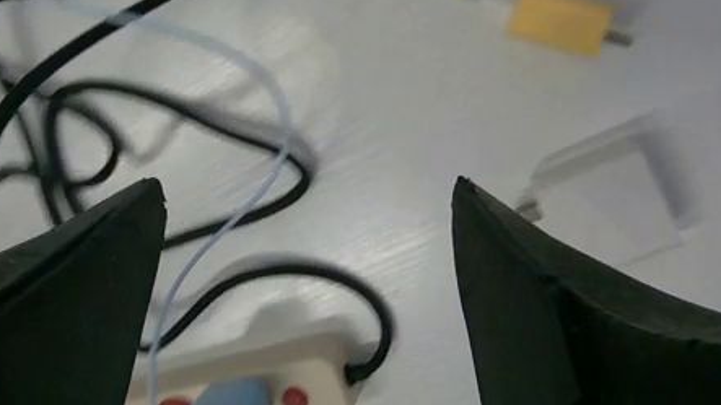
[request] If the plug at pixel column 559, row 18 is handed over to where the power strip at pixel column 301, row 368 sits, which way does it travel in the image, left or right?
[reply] left
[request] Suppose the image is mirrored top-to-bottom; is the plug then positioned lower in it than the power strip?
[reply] yes
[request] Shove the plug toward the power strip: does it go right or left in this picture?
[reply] left
